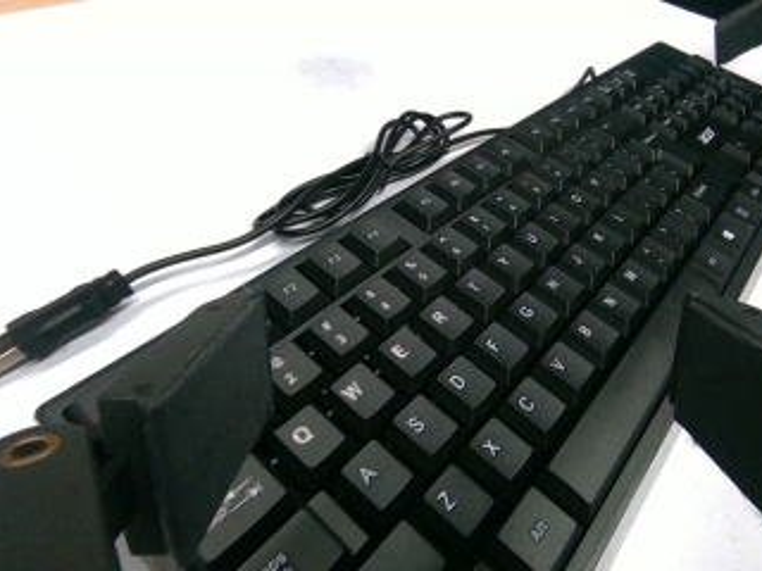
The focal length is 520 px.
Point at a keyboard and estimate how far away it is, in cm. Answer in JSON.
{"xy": [472, 315], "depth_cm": 17.4}
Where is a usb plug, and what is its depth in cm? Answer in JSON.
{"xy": [41, 329], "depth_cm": 15.3}
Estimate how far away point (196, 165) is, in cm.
23.2
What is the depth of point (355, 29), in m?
0.359
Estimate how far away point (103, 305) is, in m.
0.166
